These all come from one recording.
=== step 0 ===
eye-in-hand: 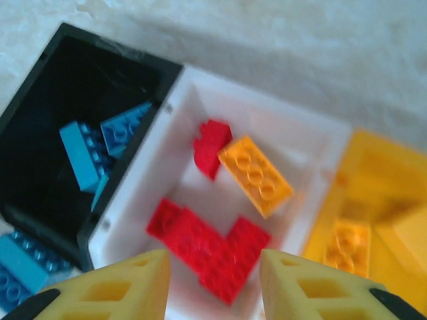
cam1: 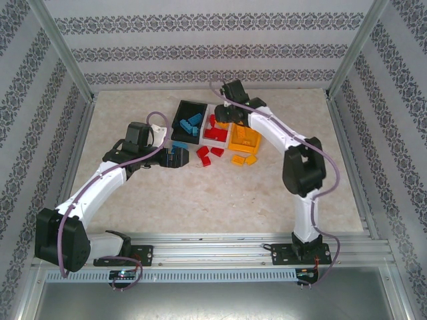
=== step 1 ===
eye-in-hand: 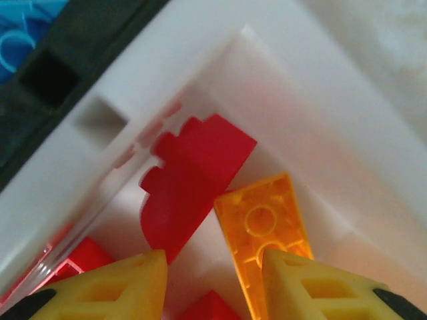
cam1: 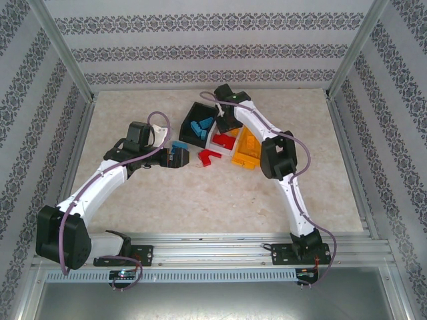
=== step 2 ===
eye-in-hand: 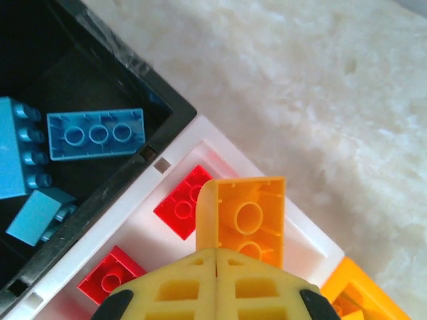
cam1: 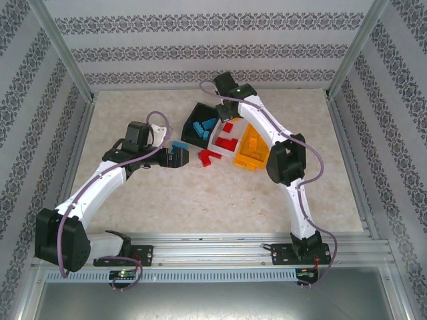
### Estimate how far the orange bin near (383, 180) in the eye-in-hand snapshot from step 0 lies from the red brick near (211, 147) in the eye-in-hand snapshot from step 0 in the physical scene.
13.1 cm

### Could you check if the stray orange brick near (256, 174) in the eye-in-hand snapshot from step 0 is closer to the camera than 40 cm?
Yes

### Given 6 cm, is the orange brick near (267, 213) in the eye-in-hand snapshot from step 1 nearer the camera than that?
No

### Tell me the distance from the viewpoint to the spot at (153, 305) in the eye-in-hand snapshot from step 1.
7.6 cm

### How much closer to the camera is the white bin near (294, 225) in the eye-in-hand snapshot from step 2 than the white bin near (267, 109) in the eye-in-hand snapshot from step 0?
2.7 cm

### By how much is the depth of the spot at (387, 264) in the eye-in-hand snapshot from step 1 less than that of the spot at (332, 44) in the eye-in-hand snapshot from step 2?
11.3 cm

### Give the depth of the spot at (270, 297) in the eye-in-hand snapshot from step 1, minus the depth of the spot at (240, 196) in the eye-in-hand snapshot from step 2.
-2.9 cm

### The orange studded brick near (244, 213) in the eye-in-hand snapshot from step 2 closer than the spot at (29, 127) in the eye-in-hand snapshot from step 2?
Yes

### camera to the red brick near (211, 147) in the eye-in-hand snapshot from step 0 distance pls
21.9 cm

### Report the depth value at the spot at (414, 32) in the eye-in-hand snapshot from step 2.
26.5 cm

